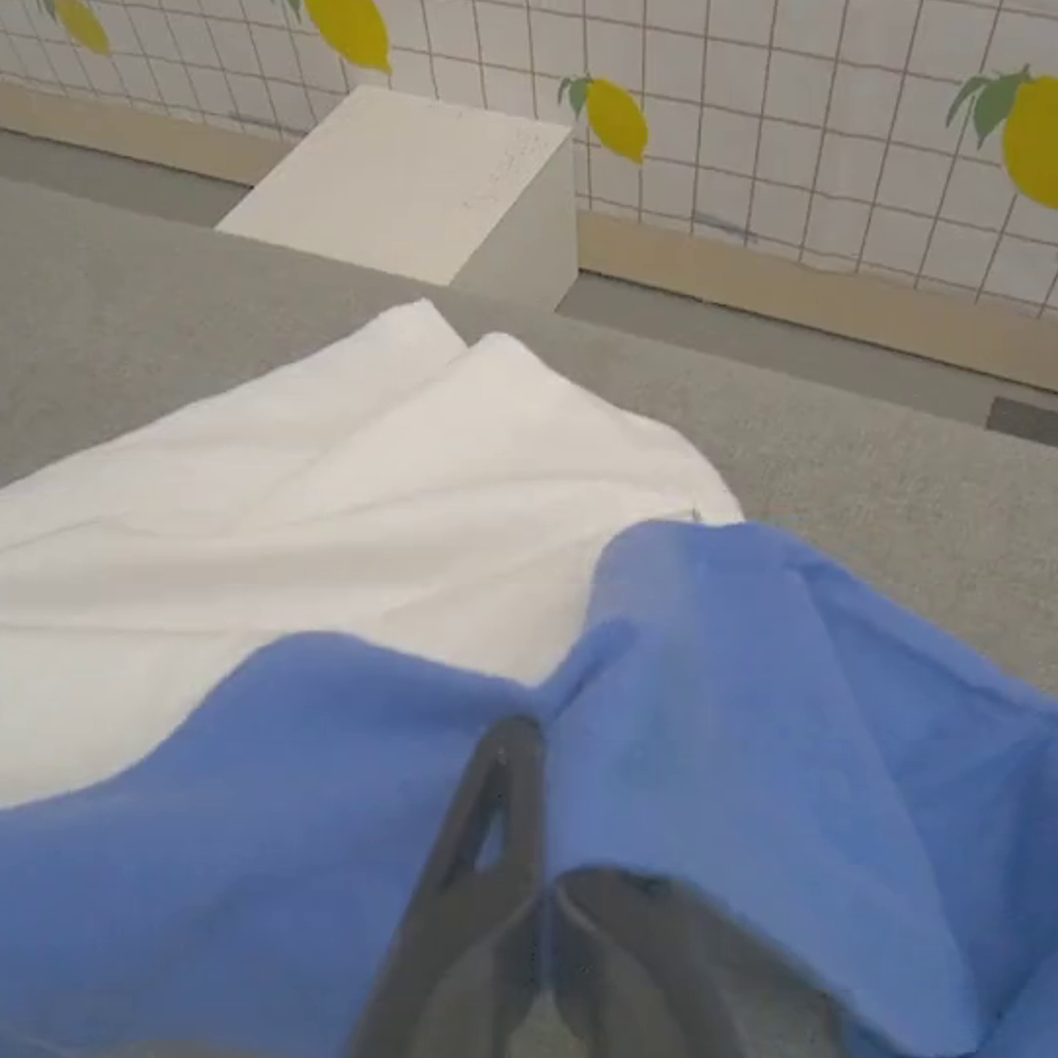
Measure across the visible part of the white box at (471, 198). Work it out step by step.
Physical size ≈ 26.3 cm
Edge pixels: (283, 158), (575, 221)
Size in pixels = √((575 - 283)² + (221 - 158)²) = 299 px
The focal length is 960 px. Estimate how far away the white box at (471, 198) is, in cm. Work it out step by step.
Depth = focal length · physical size / size in pixels = 960 · 26.3 / 299 = 84.4 cm
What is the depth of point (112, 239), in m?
0.424
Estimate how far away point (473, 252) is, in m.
0.749
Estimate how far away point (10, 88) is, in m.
1.115
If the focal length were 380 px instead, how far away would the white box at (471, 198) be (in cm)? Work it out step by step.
Depth = focal length · physical size / size in pixels = 380 · 26.3 / 299 = 33.4 cm
